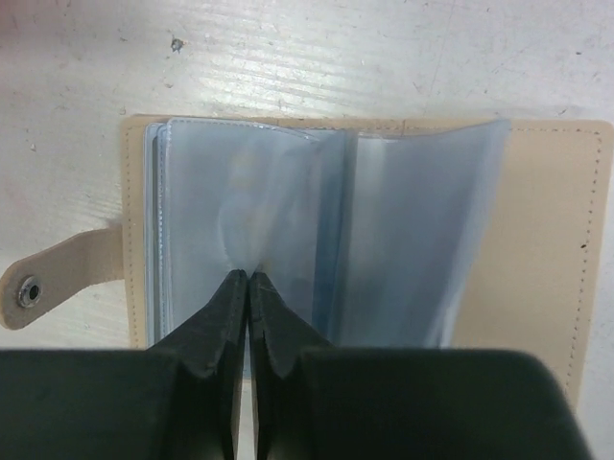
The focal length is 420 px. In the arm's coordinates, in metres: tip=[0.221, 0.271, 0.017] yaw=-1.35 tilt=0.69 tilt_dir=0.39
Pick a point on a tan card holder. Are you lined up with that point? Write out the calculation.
Tan card holder: at (528, 302)
Going straight down, the gripper lands at: (251, 269)
Error right in the image ≈ 0.101 m
Error up in the image ≈ -0.009 m
Image right, in the arm's axes = (cos(yaw), sin(yaw)) = (cos(-1.35), sin(-1.35)) = (0.219, -0.976)
Image up, in the arm's axes = (-sin(yaw), cos(yaw)) = (0.976, 0.219)
Move = error right × image right + error up × image up = 0.101 × (0.219, -0.976) + (-0.009) × (0.976, 0.219) = (0.013, -0.101) m
New position = tip + move = (0.221, 0.271) + (0.013, -0.101) = (0.234, 0.170) m
Distance to move = √(0.013² + (-0.101)²) = 0.102 m
Lined up (within 0.02 m)? 0.102 ≥ 0.02, so no
